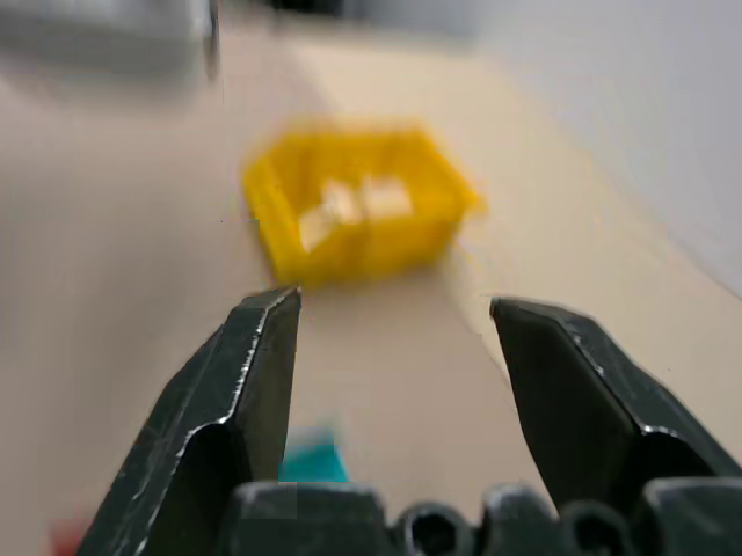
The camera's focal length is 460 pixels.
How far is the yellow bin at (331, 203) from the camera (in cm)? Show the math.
True size ~ 18.0 cm
Edge pixels: (250, 214), (469, 185)
Size in pixels = sqrt((469 - 250)**2 + (214 - 185)**2) = 221 px
Depth = focal length * true size / size in pixels = 460 * 18.0 / 221 = 37.5 cm
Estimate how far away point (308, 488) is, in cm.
5.6
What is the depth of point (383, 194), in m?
0.416
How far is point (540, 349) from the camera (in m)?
0.078
